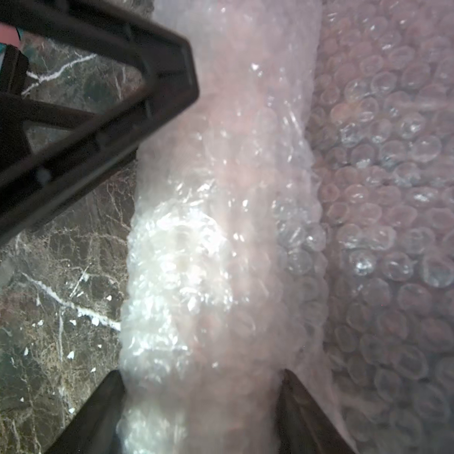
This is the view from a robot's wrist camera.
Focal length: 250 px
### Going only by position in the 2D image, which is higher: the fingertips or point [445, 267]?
point [445, 267]

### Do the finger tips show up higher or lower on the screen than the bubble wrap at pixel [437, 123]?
lower

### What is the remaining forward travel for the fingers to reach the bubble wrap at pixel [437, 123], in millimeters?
42 mm

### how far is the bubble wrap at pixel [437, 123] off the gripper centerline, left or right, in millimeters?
90 mm to the right

